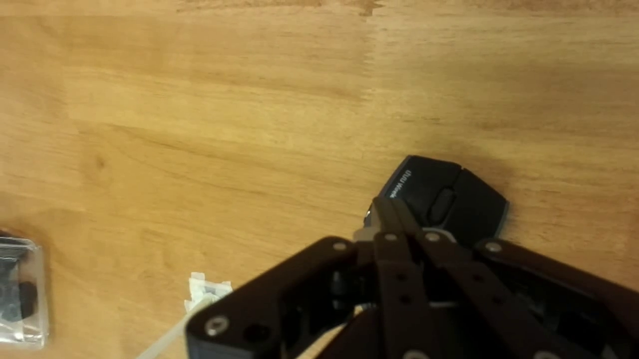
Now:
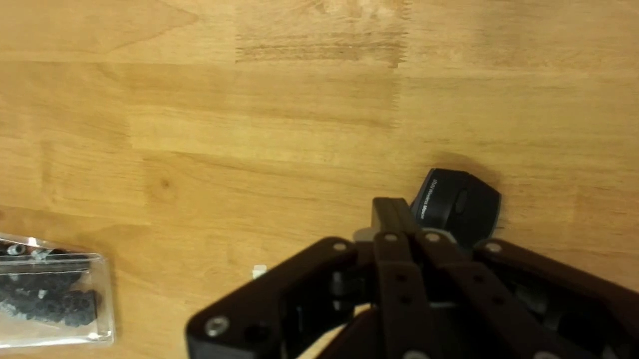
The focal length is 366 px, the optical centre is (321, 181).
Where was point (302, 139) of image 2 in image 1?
[249, 113]
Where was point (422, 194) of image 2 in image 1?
[386, 190]
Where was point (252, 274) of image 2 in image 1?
[189, 283]
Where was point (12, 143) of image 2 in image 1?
out of view
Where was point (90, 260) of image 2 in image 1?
[24, 247]
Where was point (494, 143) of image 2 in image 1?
[505, 126]
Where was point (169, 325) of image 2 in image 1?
[102, 333]
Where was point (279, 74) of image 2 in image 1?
[225, 26]
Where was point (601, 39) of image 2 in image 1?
out of view
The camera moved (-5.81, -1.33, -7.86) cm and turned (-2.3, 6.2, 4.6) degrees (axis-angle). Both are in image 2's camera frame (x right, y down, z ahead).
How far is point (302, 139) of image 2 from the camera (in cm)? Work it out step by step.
Same point in image 1: (249, 113)
Lens distortion: small
Without the rotation = (249, 113) rotated by (2.3, -6.2, -4.6) degrees = (200, 103)
Disparity in x = 200 - 302 = -102 px
Pixels from centre = 200 - 321 = -121 px
Depth = (focal length * move right - pixels from centre * move ahead) / disparity = (366 * (-5.81) - (-121) * (-7.86)) / (-102) = (-2126.46 - 951.06) / (-102) = -3077.52 / (-102) = 30.2 cm
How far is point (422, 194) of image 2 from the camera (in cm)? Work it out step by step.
Same point in image 1: (386, 190)
Lens distortion: small
Without the rotation = (386, 190) rotated by (2.3, -6.2, -4.6) degrees = (346, 172)
Disparity in x = 346 - 422 = -76 px
Pixels from centre = 346 - 321 = 25 px
Depth = (focal length * move right - pixels from centre * move ahead) / disparity = (366 * (-5.81) - 25 * (-7.86)) / (-76) = (-2126.46 - (-196.5)) / (-76) = -1929.96 / (-76) = 25.4 cm
